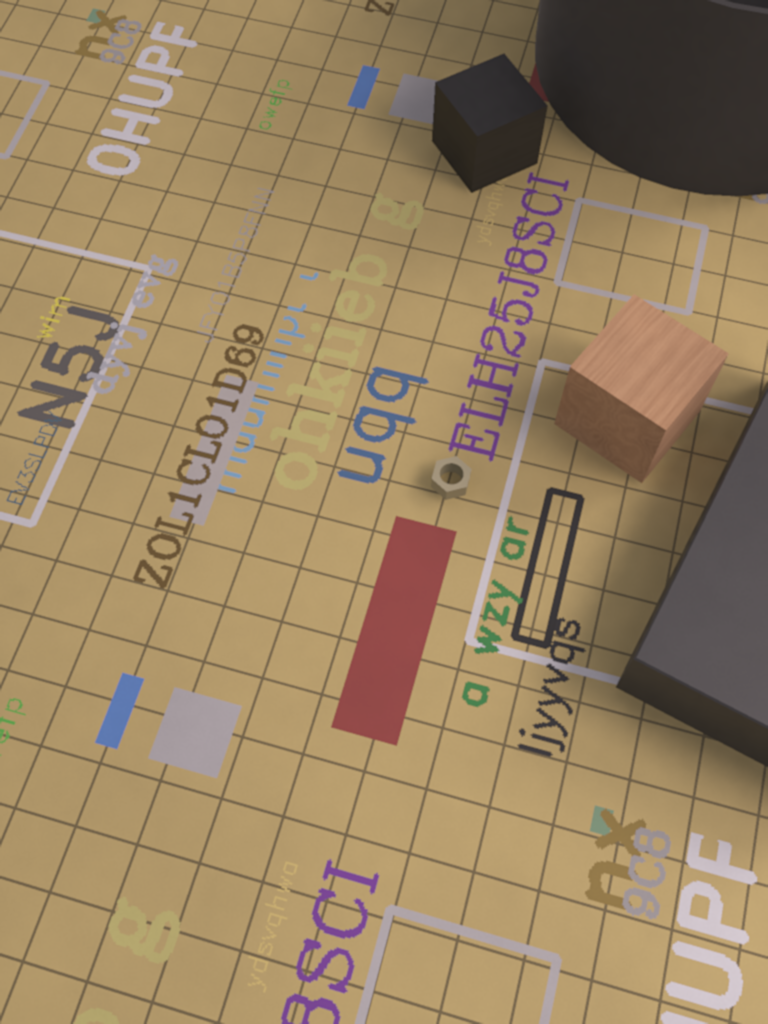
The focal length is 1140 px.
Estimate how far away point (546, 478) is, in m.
0.517
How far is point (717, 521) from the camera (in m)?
0.465
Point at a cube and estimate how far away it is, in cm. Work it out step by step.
Pixel: (488, 122)
Edge pixels: (435, 145), (541, 98)
Span in pixels = sqrt((541 - 435)^2 + (145 - 98)^2) = 116 px
Physical span ≈ 6.2 cm
Distance = focal length * physical span / span in pixels = 1140 * 6.2 / 116 = 60.9 cm
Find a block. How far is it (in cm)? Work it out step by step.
Pixel: (638, 387)
Edge pixels: (593, 450), (679, 323)
Span in pixels = sqrt((679 - 593)^2 + (450 - 323)^2) = 153 px
Physical span ≈ 6.8 cm
Distance = focal length * physical span / span in pixels = 1140 * 6.8 / 153 = 50.7 cm
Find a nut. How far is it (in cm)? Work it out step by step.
Pixel: (455, 468)
Edge pixels: (445, 499), (456, 456)
Span in pixels = sqrt((456 - 445)^2 + (499 - 456)^2) = 44 px
Physical span ≈ 2.0 cm
Distance = focal length * physical span / span in pixels = 1140 * 2.0 / 44 = 51.8 cm
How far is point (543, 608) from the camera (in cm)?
49.0
